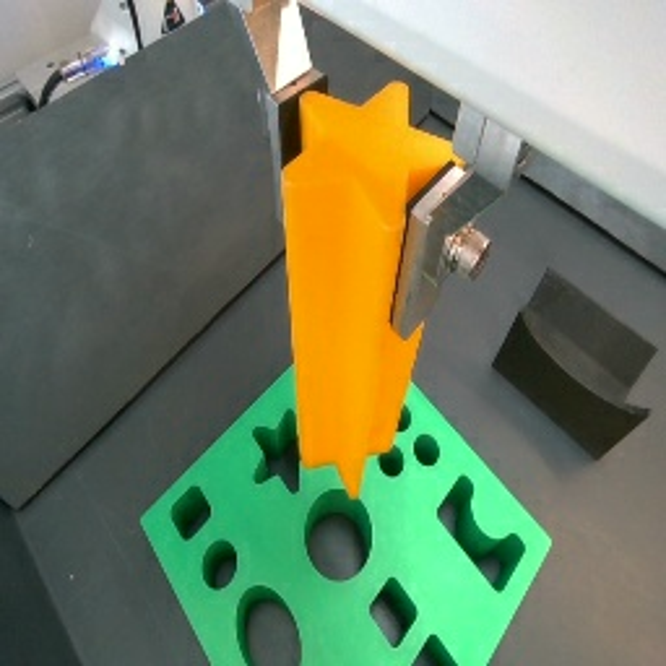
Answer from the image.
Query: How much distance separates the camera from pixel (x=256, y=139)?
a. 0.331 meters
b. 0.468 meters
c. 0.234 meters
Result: b
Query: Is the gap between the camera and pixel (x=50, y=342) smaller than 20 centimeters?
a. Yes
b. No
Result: b
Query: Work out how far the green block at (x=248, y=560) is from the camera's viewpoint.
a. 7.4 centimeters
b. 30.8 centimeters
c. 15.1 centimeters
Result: b
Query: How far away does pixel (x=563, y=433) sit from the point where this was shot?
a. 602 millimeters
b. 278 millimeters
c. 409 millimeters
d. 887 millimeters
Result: c
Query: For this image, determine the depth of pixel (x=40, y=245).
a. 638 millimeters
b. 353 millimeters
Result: b
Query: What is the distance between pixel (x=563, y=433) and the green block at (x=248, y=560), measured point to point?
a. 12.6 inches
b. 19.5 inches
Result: a
